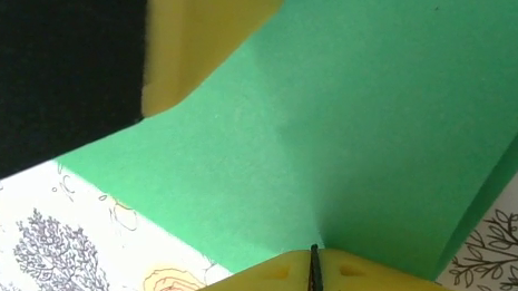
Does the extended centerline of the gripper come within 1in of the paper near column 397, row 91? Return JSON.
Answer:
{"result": false}
